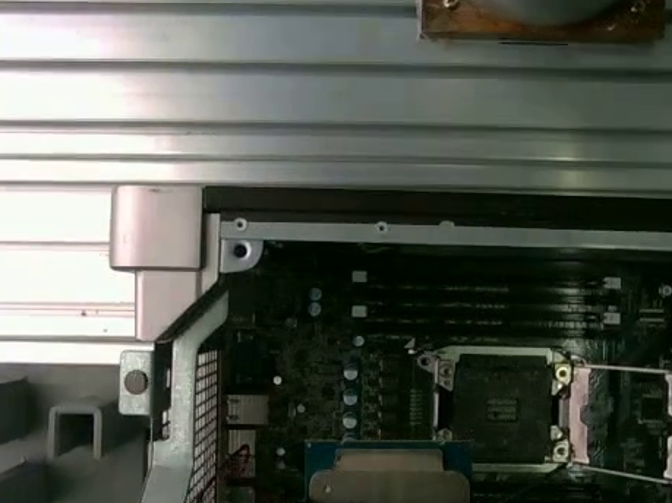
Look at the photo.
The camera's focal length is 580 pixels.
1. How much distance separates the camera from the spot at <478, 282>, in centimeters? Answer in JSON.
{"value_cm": 35.0}
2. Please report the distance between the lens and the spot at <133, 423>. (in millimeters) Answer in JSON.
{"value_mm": 364}
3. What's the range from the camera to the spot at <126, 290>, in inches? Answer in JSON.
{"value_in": 14.9}
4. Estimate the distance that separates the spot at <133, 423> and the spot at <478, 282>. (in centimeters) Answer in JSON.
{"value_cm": 23.3}
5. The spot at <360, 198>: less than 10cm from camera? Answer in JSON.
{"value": false}
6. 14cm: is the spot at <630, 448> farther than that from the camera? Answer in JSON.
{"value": true}
